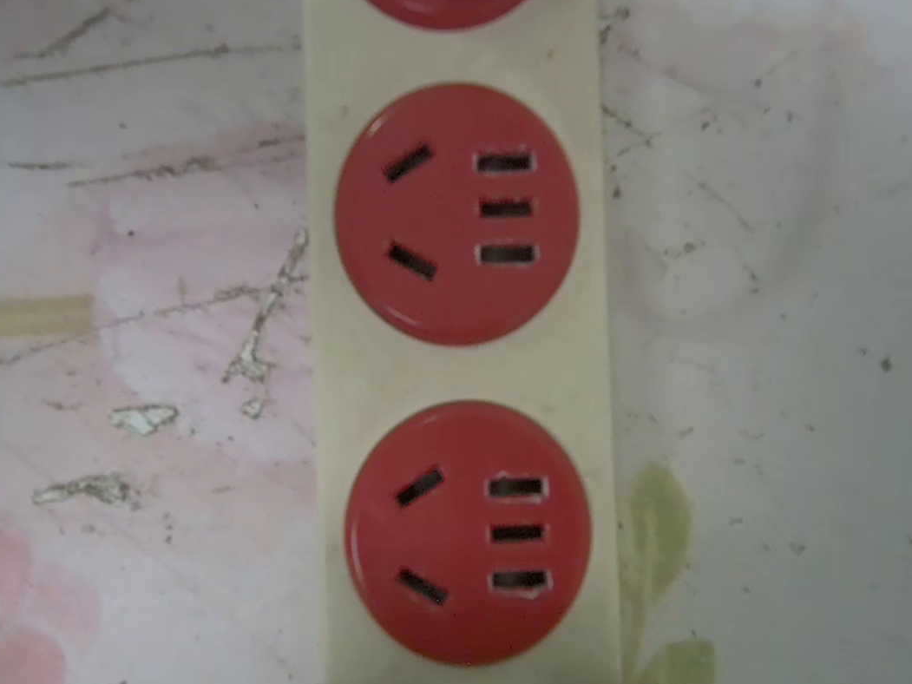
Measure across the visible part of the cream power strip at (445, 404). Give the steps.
Actual size ≈ 4.5 cm
Edges: (316, 408), (610, 401)
Apparent size = sqrt((610 - 316)^2 + (408 - 401)^2) = 294 px
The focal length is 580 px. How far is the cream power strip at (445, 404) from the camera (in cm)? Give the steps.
Distance from the camera = focal length * actual size / apparent size = 580 * 4.5 / 294 = 8.9 cm
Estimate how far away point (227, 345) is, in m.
0.12
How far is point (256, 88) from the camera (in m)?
0.12
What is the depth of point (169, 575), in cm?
11.7
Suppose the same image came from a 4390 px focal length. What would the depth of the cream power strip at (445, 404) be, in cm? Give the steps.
Distance from the camera = focal length * actual size / apparent size = 4390 * 4.5 / 294 = 67.2 cm
